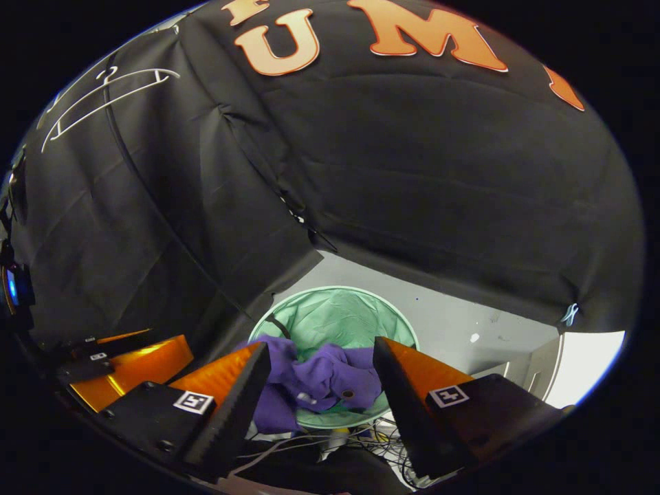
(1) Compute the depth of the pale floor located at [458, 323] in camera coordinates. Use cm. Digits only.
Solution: 64.9
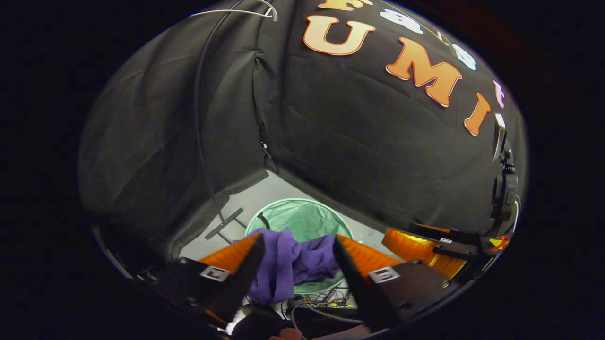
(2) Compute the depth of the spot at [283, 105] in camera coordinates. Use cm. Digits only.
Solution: 71.2
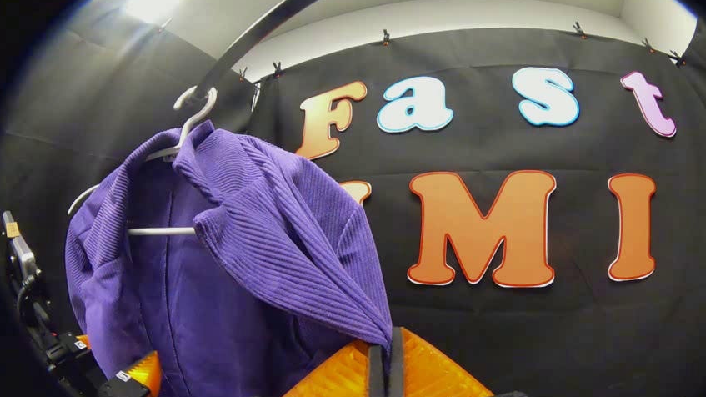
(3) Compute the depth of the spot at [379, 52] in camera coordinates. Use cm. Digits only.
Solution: 98.8
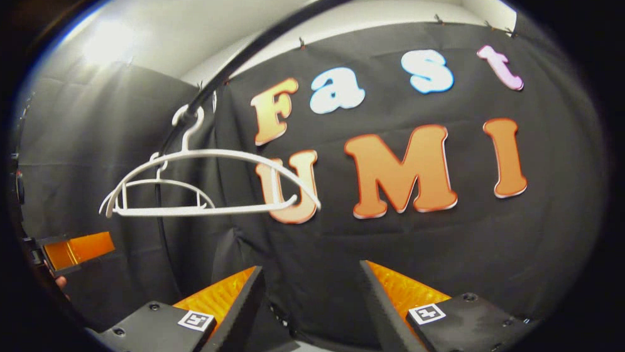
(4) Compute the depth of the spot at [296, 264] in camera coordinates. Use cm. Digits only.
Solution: 82.8
